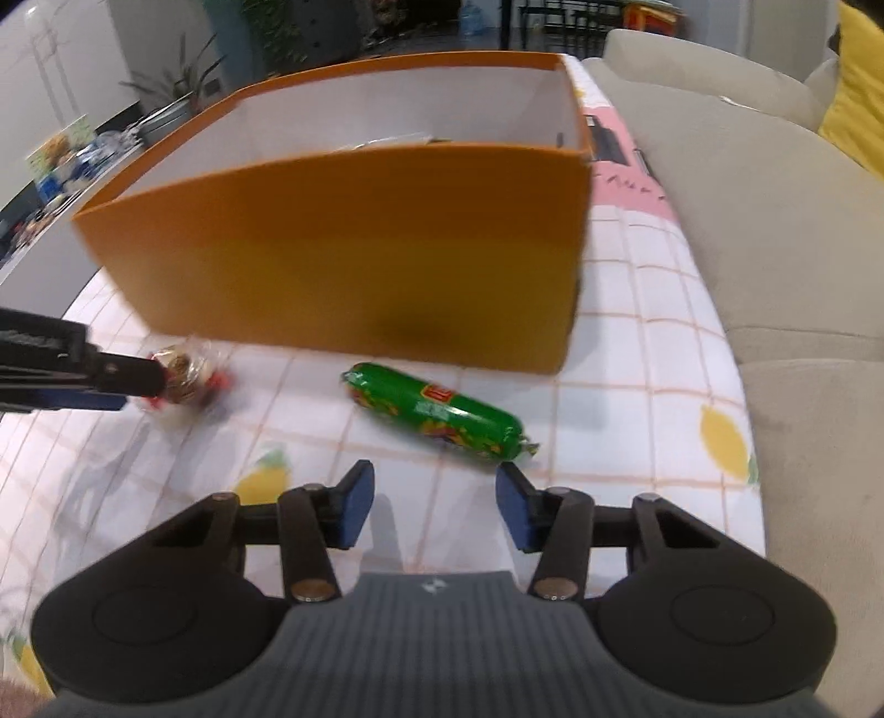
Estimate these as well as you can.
What's your best estimate of how long the green sausage-shaped snack is? No need to be exact. -> approx. 9 centimeters
For the green sausage-shaped snack, is its width over 1 centimeter? -> yes
Who's closer to the camera, the beige sofa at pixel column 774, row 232 or the green sausage-shaped snack? -> the green sausage-shaped snack
